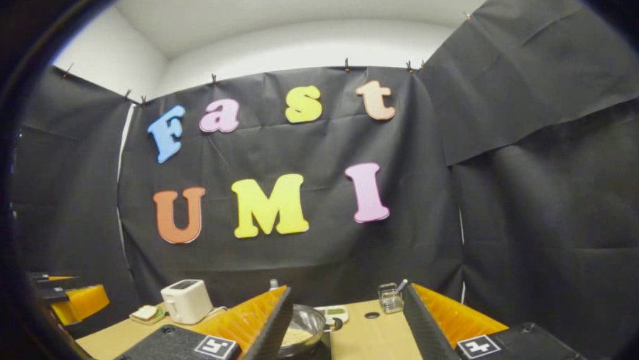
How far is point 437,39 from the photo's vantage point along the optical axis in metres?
2.048

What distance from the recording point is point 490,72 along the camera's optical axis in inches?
25.18

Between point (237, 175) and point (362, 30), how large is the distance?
7.604 feet

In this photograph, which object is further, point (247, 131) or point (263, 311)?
point (247, 131)

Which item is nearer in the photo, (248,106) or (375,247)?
(375,247)

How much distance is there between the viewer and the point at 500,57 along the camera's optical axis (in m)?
0.557

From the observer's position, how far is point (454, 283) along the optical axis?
881 millimetres

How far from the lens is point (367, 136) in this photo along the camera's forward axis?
3.899ft

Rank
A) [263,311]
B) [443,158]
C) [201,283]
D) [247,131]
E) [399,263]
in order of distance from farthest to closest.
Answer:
[247,131] → [443,158] → [399,263] → [201,283] → [263,311]

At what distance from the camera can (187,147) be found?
4.014 ft

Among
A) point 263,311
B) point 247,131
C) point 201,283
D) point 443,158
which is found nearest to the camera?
point 263,311

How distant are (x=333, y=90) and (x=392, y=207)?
2.817ft

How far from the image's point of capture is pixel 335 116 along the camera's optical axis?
125.5 cm

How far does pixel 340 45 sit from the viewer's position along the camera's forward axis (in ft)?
6.504

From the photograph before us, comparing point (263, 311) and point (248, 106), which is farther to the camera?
point (248, 106)

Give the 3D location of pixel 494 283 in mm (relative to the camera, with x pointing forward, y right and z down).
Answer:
(649, 720, 475)

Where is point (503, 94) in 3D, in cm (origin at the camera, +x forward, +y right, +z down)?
(59.5, 67.0, -39.5)

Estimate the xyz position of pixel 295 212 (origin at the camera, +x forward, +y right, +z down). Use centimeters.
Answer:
(109.5, -12.0, 17.5)

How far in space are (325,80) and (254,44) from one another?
1577 millimetres

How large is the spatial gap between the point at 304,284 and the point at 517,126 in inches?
46.11

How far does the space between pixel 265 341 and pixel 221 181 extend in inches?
46.33

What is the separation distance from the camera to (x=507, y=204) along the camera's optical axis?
63.7 centimetres

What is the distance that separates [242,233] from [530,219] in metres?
1.234
